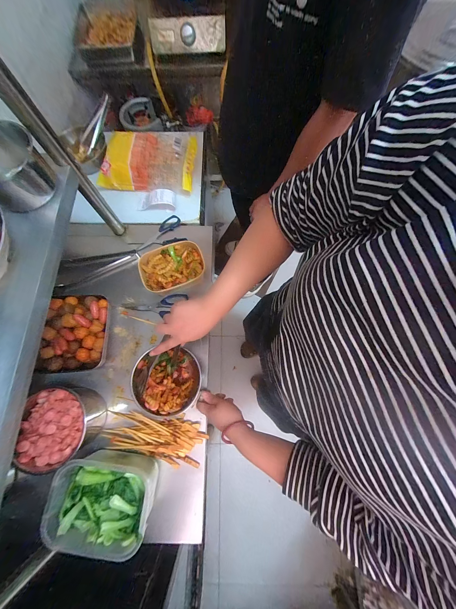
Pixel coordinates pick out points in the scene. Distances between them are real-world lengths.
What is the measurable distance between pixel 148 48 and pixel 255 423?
1855 mm

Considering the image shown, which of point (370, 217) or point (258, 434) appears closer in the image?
point (370, 217)

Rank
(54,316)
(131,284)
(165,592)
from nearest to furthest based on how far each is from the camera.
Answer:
(54,316)
(131,284)
(165,592)

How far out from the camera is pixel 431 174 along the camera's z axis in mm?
169

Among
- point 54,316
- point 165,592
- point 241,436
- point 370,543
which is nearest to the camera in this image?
point 370,543

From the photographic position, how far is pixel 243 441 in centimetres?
40.4

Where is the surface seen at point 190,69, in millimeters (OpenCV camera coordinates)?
(-160, -1017, 951)

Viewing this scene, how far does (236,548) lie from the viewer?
1.163 metres

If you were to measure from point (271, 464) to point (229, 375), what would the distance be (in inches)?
38.55

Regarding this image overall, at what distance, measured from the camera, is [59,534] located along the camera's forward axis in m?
0.433

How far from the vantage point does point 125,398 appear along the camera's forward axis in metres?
0.571

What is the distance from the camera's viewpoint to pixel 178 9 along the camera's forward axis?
1.005m

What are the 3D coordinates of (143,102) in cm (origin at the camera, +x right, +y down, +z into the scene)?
(-40.5, -97.0, 105.3)

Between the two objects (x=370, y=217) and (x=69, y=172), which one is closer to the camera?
(x=370, y=217)

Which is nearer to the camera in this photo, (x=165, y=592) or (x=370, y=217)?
(x=370, y=217)

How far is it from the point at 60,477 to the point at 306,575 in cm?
142.9

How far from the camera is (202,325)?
443 millimetres

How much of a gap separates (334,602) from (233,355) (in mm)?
1253

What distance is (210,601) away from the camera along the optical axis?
3.537 feet

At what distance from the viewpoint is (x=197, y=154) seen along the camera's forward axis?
2.870 ft

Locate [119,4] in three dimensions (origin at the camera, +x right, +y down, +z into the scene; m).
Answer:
(-0.533, -1.476, 1.082)

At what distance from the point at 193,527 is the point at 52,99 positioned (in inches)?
69.39

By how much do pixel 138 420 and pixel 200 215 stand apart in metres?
0.669
